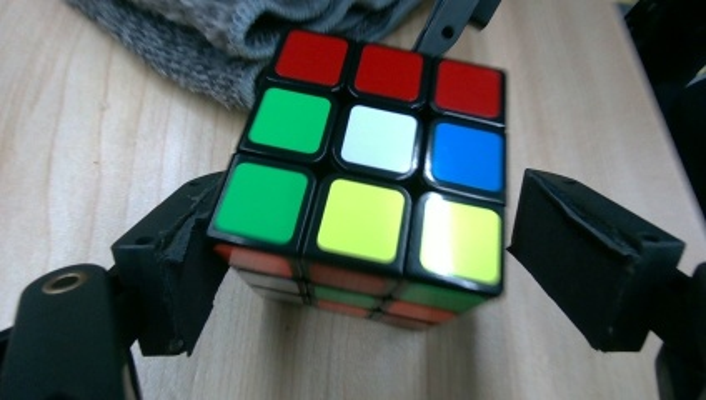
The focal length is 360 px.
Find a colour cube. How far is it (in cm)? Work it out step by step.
Location: (357, 227)
Endpoints: (235, 152), (504, 209)
Apparent span = sqrt((504 - 235)^2 + (209 - 152)^2) = 275 px
True span ≈ 5.0 cm
Depth = focal length * true span / apparent span = 360 * 5.0 / 275 = 6.5 cm
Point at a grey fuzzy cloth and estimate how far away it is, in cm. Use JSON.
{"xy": [192, 45], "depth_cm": 13.9}
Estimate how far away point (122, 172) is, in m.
0.130
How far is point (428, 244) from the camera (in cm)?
6.1
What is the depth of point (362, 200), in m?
0.064
